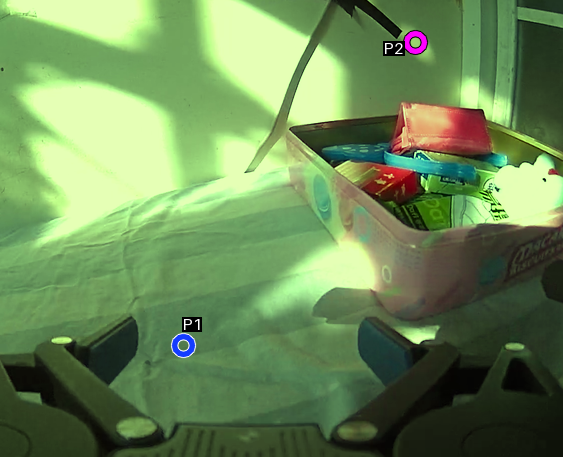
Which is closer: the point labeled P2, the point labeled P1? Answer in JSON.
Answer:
{"result": "point labeled P1"}
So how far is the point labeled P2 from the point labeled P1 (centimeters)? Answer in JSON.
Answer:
{"result_cm": 55.3}
